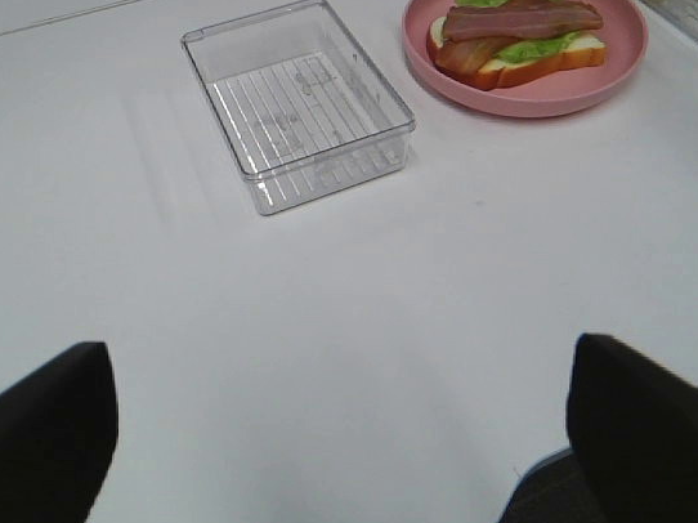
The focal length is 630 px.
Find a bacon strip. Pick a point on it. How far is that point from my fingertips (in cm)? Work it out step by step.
Where the fingertips would meet: pixel (339, 382), depth ≈ 12.1 cm
Bacon strip: pixel (532, 18), depth ≈ 55.2 cm
Forward = object depth − fingertip depth = 55.2 − 12.1 = 43.1 cm
Right of the fingertips ≈ 16.6 cm
Down from the fingertips ≈ -20.2 cm
Straight-line distance = √(forward² + right² + down²) = √(43.1² + 16.6² + (-20.2)²) = 50.4 cm
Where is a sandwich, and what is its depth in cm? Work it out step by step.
Position in the image: (504, 36)
Edge pixels: (428, 48), (602, 19)
Size in the image = √((602 − 428)² + (48 − 19)²) = 176 px
True size ≈ 15.2 cm
Depth = focal length × true size ÷ size in the image = 630 × 15.2 ÷ 176 = 54.4 cm
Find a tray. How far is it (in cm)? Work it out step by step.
Position in the image: (314, 124)
Edge pixels: (223, 132), (373, 65)
Size in the image = √((373 − 223)² + (132 − 65)²) = 164 px
True size ≈ 13.7 cm
Depth = focal length × true size ÷ size in the image = 630 × 13.7 ÷ 164 = 52.6 cm
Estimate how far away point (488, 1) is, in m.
0.593
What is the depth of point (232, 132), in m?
0.535
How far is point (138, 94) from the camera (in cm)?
57.2
